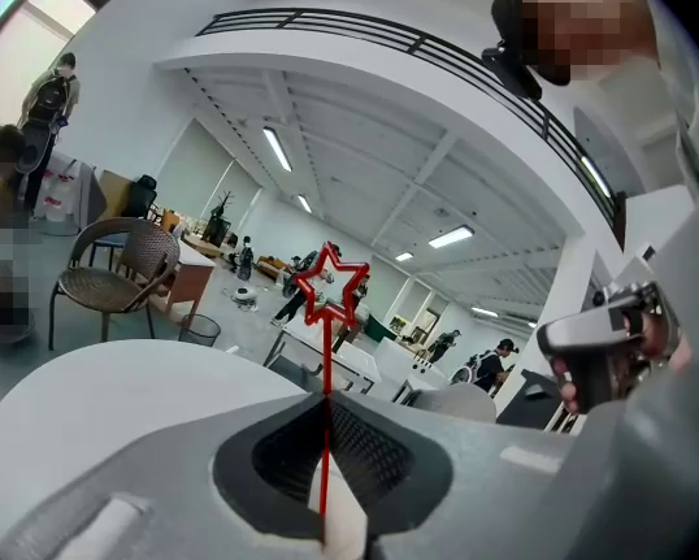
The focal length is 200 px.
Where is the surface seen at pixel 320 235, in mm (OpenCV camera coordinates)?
(-750, -1162, 5013)

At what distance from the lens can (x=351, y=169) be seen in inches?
124.59

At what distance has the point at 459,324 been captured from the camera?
4.691 metres

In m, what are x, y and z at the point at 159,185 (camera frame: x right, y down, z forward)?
(-3.423, -1.847, 2.461)

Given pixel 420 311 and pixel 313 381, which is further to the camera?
pixel 420 311

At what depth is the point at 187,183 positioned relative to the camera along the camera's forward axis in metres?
3.107

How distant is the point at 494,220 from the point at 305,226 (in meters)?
4.126

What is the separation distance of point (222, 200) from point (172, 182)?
158.6 centimetres

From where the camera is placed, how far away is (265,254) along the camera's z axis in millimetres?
4978

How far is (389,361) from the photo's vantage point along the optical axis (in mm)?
3755

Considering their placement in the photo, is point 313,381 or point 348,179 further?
point 348,179

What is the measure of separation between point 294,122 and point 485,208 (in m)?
2.854

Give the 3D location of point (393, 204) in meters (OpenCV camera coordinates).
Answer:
(0.835, -1.430, 3.606)

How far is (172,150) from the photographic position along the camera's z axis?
7.636 feet

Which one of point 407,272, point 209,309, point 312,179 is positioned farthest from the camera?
point 407,272

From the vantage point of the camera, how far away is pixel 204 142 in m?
2.928

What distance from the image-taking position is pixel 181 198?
313.2 cm

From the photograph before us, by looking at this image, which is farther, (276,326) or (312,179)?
(312,179)

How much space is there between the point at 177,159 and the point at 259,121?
1737 mm

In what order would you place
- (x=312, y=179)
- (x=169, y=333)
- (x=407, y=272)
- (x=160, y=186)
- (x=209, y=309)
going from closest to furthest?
1. (x=169, y=333)
2. (x=209, y=309)
3. (x=160, y=186)
4. (x=312, y=179)
5. (x=407, y=272)

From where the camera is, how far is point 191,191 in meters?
3.320

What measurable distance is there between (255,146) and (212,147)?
3.160ft

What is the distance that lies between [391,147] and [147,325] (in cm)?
302.7
